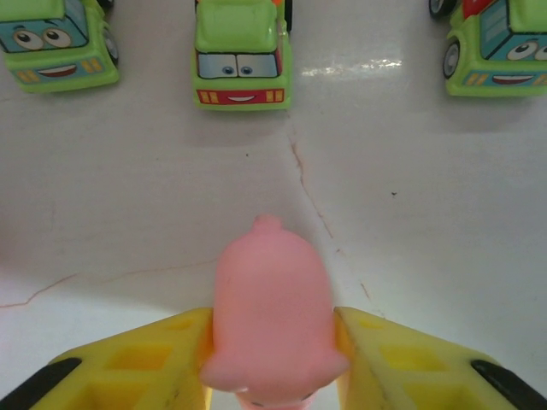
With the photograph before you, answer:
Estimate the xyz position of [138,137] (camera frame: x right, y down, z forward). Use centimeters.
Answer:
(-4.3, -2.2, 10.8)

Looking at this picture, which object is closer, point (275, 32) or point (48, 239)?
point (275, 32)

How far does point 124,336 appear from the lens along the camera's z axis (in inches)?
2.84

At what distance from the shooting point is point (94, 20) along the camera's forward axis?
0.325 feet

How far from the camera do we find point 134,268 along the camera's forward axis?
0.102m

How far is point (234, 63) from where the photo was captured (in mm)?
86

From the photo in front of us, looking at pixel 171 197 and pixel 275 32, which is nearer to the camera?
pixel 275 32

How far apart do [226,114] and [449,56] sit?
7.2 cm

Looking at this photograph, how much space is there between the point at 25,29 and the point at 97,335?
8.7 cm

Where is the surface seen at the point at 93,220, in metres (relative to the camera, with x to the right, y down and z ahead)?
(-0.056, 0.005, 0.105)

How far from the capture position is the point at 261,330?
0.075 m

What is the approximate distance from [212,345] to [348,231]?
0.165 feet

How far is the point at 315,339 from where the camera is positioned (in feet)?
0.248

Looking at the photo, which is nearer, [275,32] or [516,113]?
[275,32]

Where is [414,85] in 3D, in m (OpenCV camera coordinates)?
(0.046, -0.039, 0.108)

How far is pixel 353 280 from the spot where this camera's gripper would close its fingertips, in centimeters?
2.6

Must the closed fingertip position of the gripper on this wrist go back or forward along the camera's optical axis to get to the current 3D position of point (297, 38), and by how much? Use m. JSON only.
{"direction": "forward", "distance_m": 0.018}

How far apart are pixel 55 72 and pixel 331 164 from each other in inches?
3.45

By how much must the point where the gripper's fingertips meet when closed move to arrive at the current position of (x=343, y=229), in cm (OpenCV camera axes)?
(2.0, -2.6, 0.8)

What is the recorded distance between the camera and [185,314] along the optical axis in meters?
0.084

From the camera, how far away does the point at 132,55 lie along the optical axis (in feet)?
0.369

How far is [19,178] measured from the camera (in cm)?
10.8

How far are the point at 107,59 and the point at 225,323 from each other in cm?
8.6

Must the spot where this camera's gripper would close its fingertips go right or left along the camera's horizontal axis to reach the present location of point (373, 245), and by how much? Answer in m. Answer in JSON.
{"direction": "right", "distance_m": 0.029}

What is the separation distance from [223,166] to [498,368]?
0.275ft
